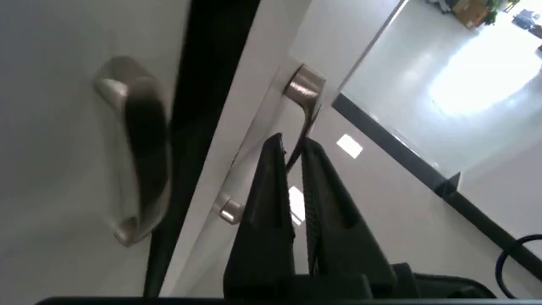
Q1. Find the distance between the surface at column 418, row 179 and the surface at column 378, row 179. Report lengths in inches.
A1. 12.6 in

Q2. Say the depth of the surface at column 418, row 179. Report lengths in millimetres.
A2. 1490 mm

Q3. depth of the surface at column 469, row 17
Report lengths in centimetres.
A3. 337.0 cm

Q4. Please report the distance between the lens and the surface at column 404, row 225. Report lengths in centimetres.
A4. 121.5 cm

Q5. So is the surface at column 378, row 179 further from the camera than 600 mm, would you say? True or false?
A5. true

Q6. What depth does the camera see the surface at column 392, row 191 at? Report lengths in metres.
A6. 1.320 m

